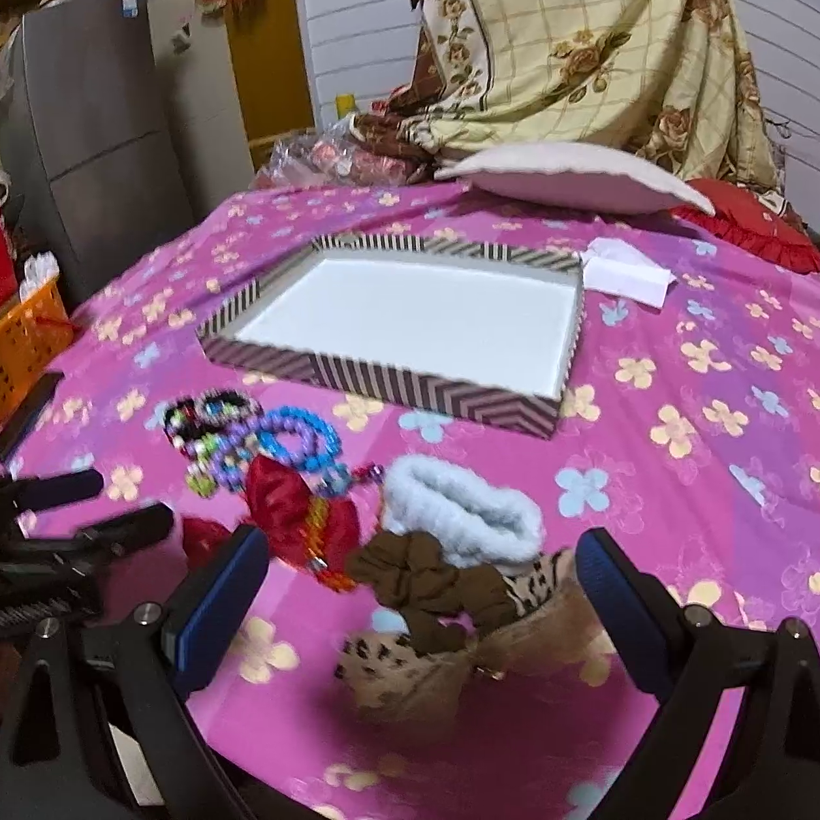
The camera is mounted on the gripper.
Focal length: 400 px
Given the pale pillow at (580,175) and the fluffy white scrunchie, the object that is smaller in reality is the fluffy white scrunchie.
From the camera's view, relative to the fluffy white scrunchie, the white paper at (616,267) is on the right.
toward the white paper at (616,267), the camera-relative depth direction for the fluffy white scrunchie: farther
